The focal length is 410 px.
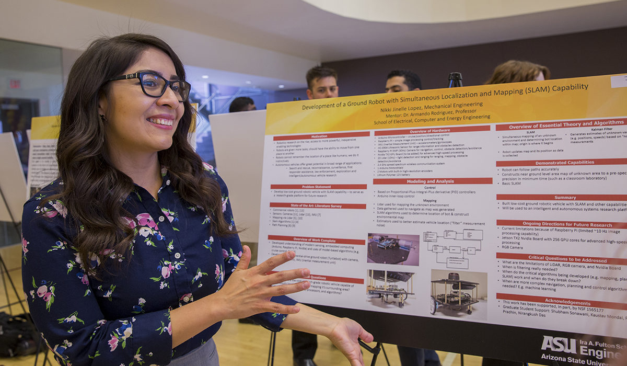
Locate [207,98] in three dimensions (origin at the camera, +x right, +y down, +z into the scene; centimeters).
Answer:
(-214, -172, 837)

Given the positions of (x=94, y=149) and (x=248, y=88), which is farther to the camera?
(x=248, y=88)

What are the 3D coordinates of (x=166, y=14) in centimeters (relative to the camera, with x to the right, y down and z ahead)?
(-205, -234, 576)

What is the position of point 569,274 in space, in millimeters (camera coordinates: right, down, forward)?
(748, 268, 1208)

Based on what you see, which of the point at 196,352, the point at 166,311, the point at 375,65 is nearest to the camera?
the point at 166,311

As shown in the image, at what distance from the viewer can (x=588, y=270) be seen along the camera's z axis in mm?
1194

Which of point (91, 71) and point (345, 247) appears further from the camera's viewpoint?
point (345, 247)

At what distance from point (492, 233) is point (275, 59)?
7779 millimetres

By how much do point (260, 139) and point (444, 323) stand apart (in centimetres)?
139

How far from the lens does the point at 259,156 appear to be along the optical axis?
2324 mm

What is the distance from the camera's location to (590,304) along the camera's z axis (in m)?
1.19

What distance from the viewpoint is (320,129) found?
1571mm

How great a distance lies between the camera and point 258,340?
3.39m

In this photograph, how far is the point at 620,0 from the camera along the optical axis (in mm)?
5539

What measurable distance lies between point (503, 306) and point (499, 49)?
771 cm

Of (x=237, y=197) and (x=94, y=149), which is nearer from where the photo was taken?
(x=94, y=149)

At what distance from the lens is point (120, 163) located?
119 cm

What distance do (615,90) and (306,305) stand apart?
1202mm

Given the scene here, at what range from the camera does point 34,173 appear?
2707mm

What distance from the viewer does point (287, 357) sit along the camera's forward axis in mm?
3117

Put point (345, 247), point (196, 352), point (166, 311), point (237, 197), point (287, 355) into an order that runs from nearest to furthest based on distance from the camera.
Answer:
point (166, 311), point (196, 352), point (345, 247), point (237, 197), point (287, 355)

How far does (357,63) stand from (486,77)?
9.22 feet

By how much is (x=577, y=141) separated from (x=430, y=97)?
1.51ft
